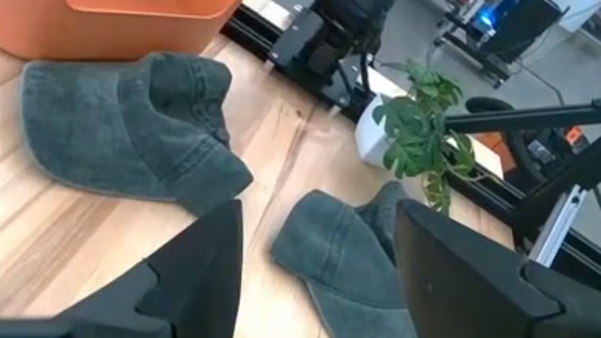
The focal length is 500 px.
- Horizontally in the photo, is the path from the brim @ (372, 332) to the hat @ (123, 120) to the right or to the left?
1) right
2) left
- 2
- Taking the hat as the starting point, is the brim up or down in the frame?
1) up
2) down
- 2
